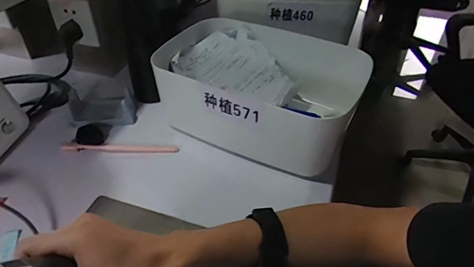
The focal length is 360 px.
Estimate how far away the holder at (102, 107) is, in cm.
62.1
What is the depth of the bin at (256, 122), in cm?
58.3
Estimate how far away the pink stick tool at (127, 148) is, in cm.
55.6
